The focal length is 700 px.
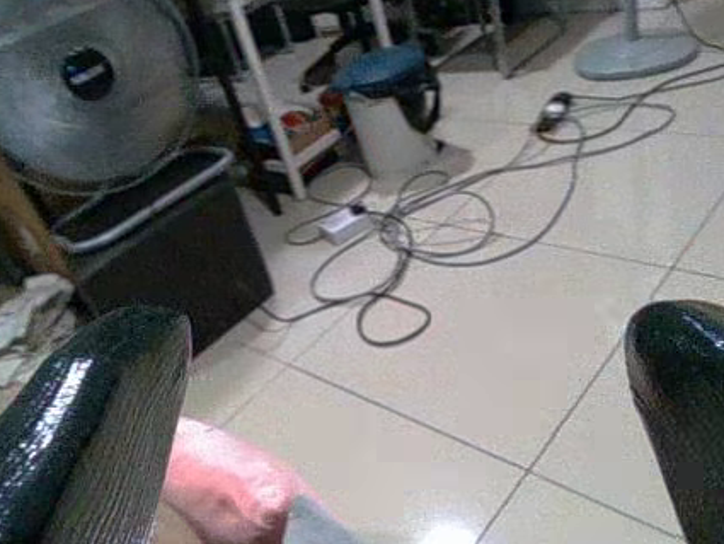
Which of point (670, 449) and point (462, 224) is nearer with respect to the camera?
point (670, 449)

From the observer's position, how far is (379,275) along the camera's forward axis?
4.892ft

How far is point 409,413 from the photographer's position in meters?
1.154

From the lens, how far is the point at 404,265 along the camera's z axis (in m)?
1.503

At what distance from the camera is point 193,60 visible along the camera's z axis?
1.350 m

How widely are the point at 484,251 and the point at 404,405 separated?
0.440 m

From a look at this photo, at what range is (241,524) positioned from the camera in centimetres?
68.0

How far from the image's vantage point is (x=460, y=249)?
1.490m

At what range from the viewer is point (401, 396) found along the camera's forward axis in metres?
1.187

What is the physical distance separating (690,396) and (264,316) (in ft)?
4.669

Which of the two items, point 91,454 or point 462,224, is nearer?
point 91,454

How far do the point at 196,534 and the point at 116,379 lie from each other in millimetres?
681

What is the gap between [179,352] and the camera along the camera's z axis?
0.344 feet

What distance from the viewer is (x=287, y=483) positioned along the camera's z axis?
0.682 meters

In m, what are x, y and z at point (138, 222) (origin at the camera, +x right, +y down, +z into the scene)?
(-0.421, -0.093, 1.306)

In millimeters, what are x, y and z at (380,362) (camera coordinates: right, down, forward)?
(34, 166, 1273)

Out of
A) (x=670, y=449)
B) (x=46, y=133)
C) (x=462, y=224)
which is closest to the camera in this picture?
(x=670, y=449)

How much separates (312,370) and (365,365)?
10.3cm

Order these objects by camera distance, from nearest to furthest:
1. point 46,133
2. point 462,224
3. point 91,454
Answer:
point 91,454 < point 46,133 < point 462,224

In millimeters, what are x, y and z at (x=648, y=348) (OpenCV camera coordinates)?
(40, 11, 98)

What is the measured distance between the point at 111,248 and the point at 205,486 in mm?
692

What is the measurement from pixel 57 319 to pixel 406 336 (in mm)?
852
